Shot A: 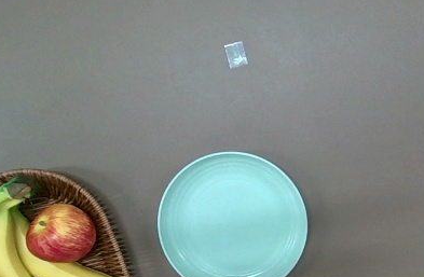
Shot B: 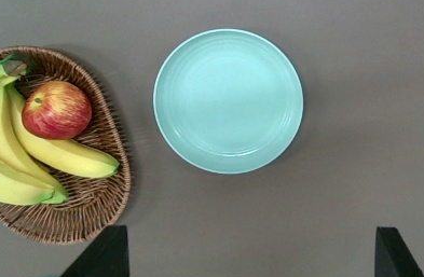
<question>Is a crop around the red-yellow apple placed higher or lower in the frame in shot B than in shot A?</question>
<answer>higher</answer>
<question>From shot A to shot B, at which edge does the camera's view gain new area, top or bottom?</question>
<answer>bottom</answer>
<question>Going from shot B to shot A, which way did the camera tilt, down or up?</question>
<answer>up</answer>
